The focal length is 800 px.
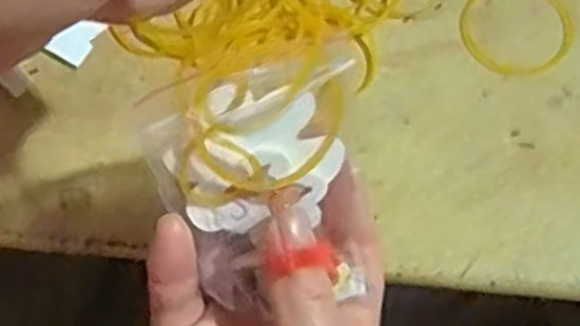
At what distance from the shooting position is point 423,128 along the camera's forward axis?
0.329m

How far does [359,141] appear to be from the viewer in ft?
1.073

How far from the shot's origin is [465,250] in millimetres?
310

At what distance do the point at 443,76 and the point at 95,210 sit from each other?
0.506 feet

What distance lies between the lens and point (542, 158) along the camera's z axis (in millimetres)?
323

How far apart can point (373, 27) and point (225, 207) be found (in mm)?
128

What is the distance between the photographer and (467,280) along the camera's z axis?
0.306 m

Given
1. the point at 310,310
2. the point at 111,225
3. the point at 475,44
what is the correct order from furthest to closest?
1. the point at 475,44
2. the point at 111,225
3. the point at 310,310

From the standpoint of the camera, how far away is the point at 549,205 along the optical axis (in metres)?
0.316

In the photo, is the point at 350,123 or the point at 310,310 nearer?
the point at 310,310

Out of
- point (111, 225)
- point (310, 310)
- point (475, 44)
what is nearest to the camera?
point (310, 310)

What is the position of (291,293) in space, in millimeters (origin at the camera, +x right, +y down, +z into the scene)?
(1, 41, 250)

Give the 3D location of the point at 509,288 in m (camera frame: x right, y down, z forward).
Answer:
(0.084, 0.048, 0.306)

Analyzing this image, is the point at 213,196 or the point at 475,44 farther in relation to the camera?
the point at 475,44

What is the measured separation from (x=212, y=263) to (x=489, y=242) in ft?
0.361

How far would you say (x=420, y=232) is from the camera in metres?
0.313

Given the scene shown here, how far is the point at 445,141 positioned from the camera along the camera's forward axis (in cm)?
32.7

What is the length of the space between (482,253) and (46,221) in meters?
0.170

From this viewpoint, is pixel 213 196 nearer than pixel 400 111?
Yes

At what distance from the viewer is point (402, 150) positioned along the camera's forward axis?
32.6cm

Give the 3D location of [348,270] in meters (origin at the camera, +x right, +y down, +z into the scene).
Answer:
(0.021, 0.038, 0.280)

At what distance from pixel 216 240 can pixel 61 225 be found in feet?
0.241

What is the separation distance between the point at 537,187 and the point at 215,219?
13.7cm
